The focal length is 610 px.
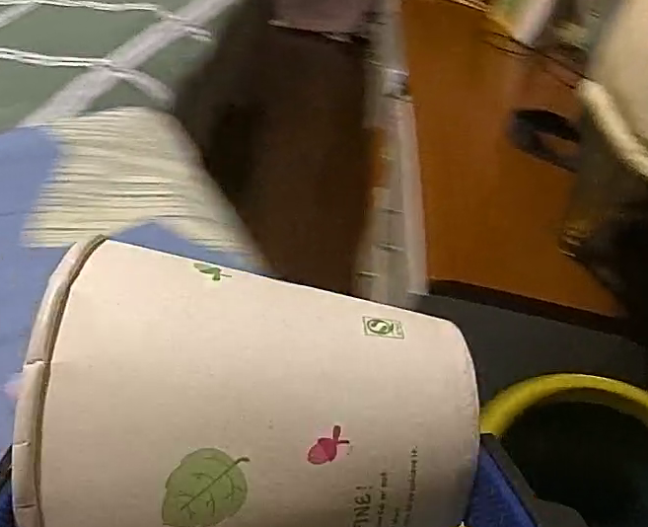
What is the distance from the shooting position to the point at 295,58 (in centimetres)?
266.4

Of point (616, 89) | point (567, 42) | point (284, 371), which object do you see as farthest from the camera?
point (567, 42)

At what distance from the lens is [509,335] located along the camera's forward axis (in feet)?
2.052

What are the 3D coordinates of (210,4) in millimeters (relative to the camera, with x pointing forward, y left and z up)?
(1230, 234, 570)

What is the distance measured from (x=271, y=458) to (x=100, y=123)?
342 mm

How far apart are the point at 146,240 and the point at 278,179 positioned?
159.9 centimetres

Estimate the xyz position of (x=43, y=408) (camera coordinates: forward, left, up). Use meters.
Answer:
(0.087, 0.044, -0.023)

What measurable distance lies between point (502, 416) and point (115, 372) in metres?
0.305

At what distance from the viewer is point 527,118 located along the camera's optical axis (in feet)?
3.100

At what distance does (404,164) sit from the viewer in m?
0.881

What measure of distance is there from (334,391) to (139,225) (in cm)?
26.0

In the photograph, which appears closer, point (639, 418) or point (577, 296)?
point (639, 418)

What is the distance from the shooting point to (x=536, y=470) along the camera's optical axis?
41.2cm

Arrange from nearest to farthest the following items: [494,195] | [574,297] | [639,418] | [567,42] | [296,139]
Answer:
1. [639,418]
2. [574,297]
3. [494,195]
4. [567,42]
5. [296,139]

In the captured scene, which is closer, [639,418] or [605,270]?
[639,418]

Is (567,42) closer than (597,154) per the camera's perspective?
No

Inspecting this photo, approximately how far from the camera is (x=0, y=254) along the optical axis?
0.965 ft

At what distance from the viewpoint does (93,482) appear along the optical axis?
0.283 ft

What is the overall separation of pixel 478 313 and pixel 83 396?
0.584 meters

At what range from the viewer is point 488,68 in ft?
3.968

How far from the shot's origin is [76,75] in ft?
2.795

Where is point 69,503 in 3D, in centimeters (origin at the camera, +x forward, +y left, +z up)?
(8.4, 3.9, -3.8)
